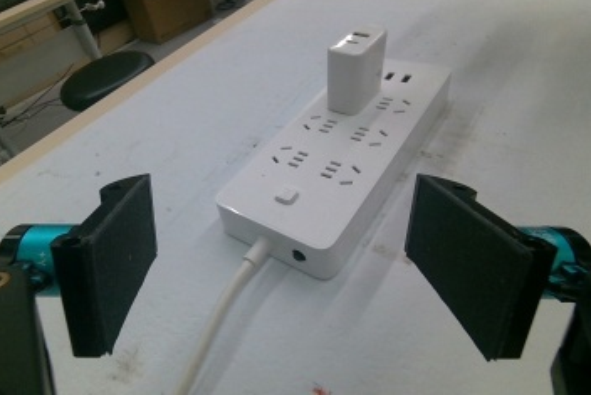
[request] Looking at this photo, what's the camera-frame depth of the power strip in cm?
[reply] 22.4 centimeters
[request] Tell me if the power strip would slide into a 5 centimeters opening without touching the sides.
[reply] no
